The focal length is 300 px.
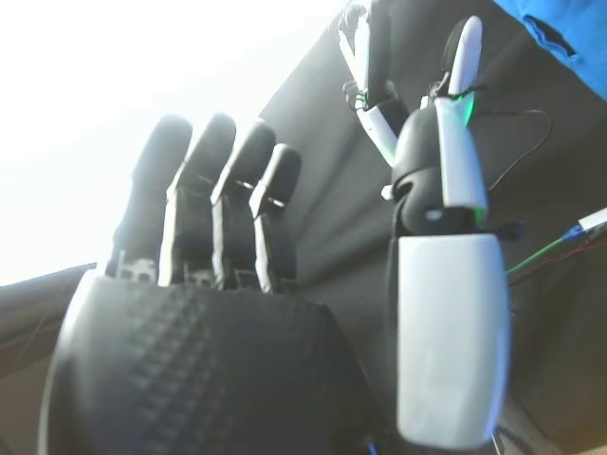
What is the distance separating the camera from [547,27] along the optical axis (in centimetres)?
36.7
